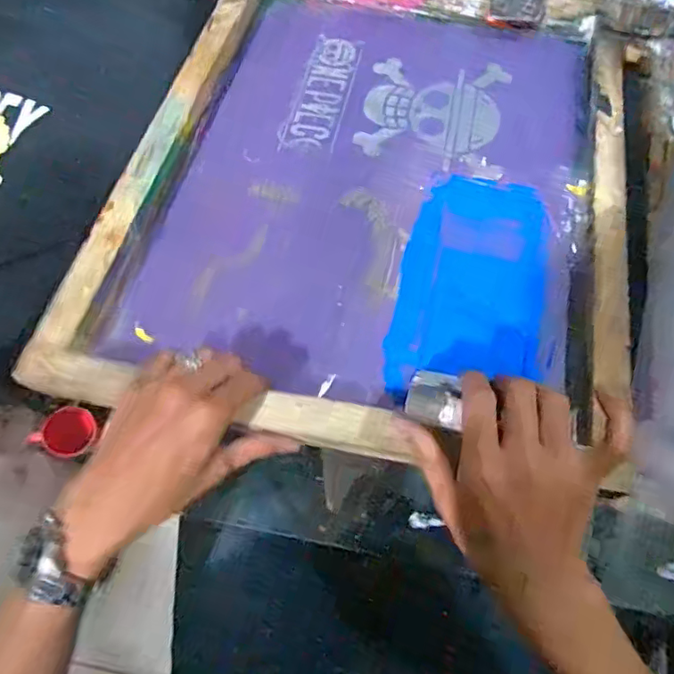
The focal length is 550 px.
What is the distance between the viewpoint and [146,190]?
499mm

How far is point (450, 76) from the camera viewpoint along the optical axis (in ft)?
1.915

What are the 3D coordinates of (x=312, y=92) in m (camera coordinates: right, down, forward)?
(-0.025, -0.267, 0.573)

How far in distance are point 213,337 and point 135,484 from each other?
142 mm

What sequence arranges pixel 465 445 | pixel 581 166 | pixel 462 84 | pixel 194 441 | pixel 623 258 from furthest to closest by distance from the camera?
pixel 462 84 > pixel 581 166 > pixel 623 258 > pixel 194 441 > pixel 465 445

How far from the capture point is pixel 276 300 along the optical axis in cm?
51.0

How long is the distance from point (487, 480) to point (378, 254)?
25.2cm

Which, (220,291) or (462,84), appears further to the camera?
(462,84)

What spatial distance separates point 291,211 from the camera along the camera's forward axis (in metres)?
0.530

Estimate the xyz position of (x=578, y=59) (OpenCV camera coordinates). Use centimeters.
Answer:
(27.5, -31.6, 56.9)

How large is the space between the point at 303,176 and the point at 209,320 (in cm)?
17.0

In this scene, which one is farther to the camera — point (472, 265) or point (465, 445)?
point (472, 265)

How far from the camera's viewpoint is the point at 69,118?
23.86 inches

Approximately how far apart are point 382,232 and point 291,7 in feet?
1.038

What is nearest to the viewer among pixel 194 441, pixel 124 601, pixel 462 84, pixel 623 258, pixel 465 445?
pixel 465 445

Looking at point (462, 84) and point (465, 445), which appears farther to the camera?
point (462, 84)

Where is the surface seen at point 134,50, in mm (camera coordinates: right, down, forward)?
(-239, -345, 644)

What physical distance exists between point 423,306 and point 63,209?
16.92 inches

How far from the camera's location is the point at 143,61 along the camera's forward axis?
65.4 cm

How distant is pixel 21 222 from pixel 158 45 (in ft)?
0.880

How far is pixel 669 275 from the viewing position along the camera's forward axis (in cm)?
52.6

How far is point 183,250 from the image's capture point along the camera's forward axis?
1.653 feet

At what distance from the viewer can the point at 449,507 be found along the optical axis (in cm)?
35.8
